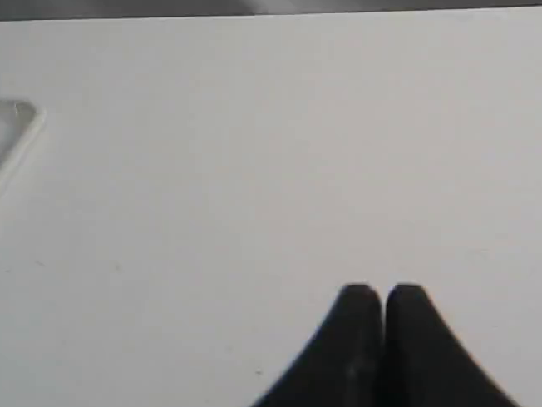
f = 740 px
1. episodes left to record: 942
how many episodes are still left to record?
942 episodes
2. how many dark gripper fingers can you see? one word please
two
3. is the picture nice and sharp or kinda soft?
kinda soft and blurry
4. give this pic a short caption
gripper over a mostly bare white table
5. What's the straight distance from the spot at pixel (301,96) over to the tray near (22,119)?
7.5 inches
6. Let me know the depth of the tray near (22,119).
20.8 inches
